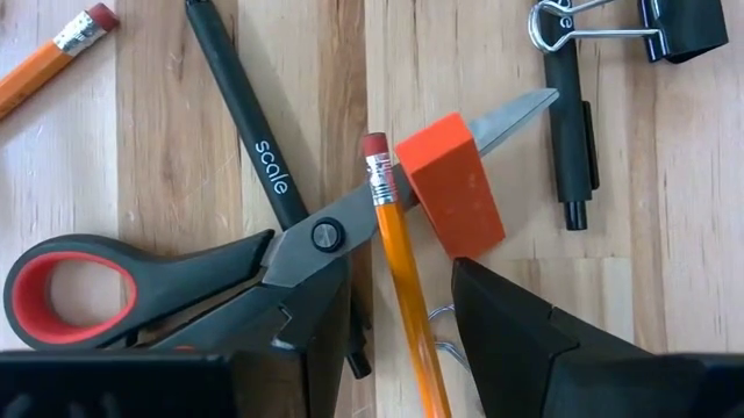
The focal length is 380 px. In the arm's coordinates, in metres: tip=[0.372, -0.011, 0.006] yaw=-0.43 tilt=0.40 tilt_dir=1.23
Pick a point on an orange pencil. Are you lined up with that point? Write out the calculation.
Orange pencil: pixel (400, 261)
Spot straight below the gripper: (409, 278)
Error right in the picture ≈ -0.003 m
Error up in the picture ≈ 0.005 m
Picture right, in the arm's axes = (cos(yaw), sin(yaw)) = (cos(-0.43), sin(-0.43)) = (0.909, -0.417)
Picture up, in the arm's axes = (-sin(yaw), cos(yaw)) = (0.417, 0.909)
Move = error right × picture right + error up × picture up = -0.003 × (0.909, -0.417) + 0.005 × (0.417, 0.909) = (-0.001, 0.006) m
Goal = tip + move = (0.372, -0.011) + (-0.001, 0.006) = (0.371, -0.005) m
Distance to move = √((-0.001)² + 0.006²) = 0.006 m
Lined up (within 0.02 m)? 0.006 < 0.02, so yes
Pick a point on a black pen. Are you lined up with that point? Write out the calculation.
Black pen: pixel (251, 128)
Spot straight below the gripper: (409, 278)
Error right in the picture ≈ -0.050 m
Error up in the picture ≈ 0.047 m
Picture right, in the arm's axes = (cos(yaw), sin(yaw)) = (cos(-0.43), sin(-0.43)) = (0.909, -0.417)
Picture up, in the arm's axes = (-sin(yaw), cos(yaw)) = (0.417, 0.909)
Move = error right × picture right + error up × picture up = -0.050 × (0.909, -0.417) + 0.047 × (0.417, 0.909) = (-0.026, 0.064) m
Goal = tip + move = (0.372, -0.011) + (-0.026, 0.064) = (0.346, 0.053) m
Distance to move = √((-0.026)² + 0.064²) = 0.069 m
Lined up (within 0.02 m)? 0.069 ≥ 0.02, so no
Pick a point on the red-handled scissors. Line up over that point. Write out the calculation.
Red-handled scissors: pixel (174, 273)
Spot straight below the gripper: (409, 278)
Error right in the picture ≈ -0.073 m
Error up in the picture ≈ 0.001 m
Picture right, in the arm's axes = (cos(yaw), sin(yaw)) = (cos(-0.43), sin(-0.43)) = (0.909, -0.417)
Picture up, in the arm's axes = (-sin(yaw), cos(yaw)) = (0.417, 0.909)
Move = error right × picture right + error up × picture up = -0.073 × (0.909, -0.417) + 0.001 × (0.417, 0.909) = (-0.066, 0.031) m
Goal = tip + move = (0.372, -0.011) + (-0.066, 0.031) = (0.306, 0.020) m
Distance to move = √((-0.066)² + 0.031²) = 0.073 m
Already lined up (within 0.02 m)? 0.073 ≥ 0.02, so no
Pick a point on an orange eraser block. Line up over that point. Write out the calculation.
Orange eraser block: pixel (451, 185)
Spot straight below the gripper: (409, 278)
Error right in the picture ≈ 0.012 m
Error up in the picture ≈ 0.027 m
Picture right, in the arm's axes = (cos(yaw), sin(yaw)) = (cos(-0.43), sin(-0.43)) = (0.909, -0.417)
Picture up, in the arm's axes = (-sin(yaw), cos(yaw)) = (0.417, 0.909)
Move = error right × picture right + error up × picture up = 0.012 × (0.909, -0.417) + 0.027 × (0.417, 0.909) = (0.022, 0.020) m
Goal = tip + move = (0.372, -0.011) + (0.022, 0.020) = (0.394, 0.009) m
Distance to move = √(0.022² + 0.020²) = 0.030 m
Already lined up (within 0.02 m)? 0.030 ≥ 0.02, so no
